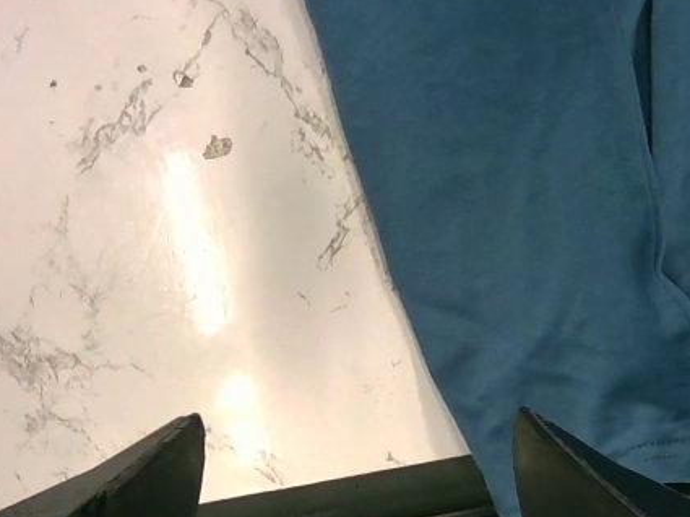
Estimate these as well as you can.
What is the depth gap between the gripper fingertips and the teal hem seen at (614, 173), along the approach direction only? Around 12.0 centimeters
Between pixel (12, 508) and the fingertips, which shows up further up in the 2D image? The fingertips
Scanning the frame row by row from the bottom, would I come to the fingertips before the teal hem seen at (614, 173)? Yes
